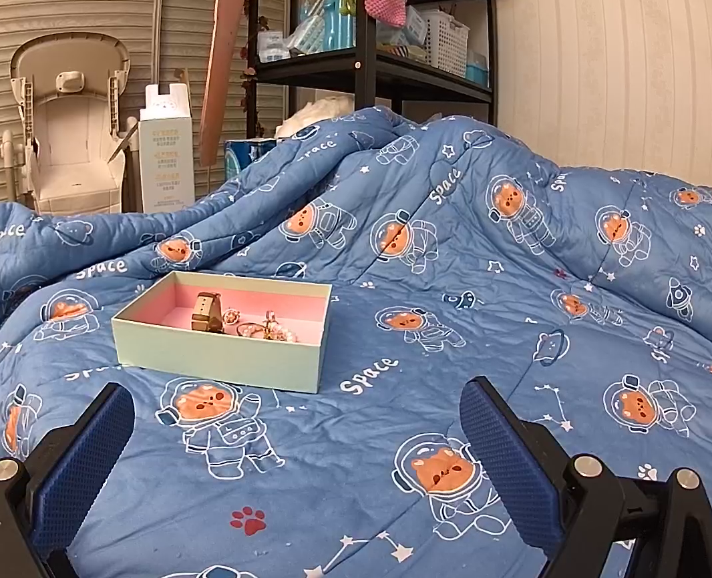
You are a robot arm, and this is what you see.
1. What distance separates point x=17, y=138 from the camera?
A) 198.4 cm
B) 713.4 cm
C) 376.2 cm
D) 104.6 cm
D
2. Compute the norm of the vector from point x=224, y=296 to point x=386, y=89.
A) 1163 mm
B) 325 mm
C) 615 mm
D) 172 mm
A
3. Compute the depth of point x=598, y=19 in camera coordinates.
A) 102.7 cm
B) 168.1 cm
A
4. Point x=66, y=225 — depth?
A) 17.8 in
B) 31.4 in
A
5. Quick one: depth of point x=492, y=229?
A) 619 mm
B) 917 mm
A
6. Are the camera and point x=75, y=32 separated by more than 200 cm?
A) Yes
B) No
B
